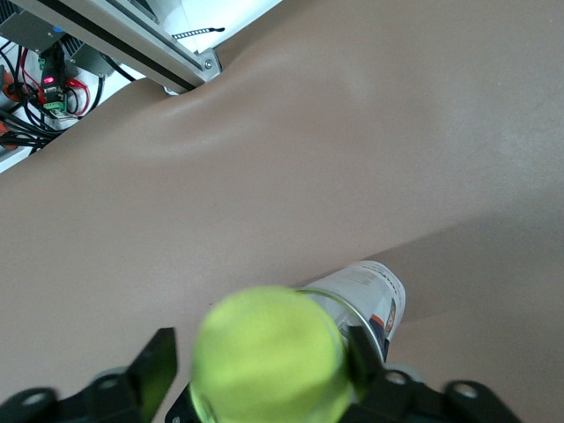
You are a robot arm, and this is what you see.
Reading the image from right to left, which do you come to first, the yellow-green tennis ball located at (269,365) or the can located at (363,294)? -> the can
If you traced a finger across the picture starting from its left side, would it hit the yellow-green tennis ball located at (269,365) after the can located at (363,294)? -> no
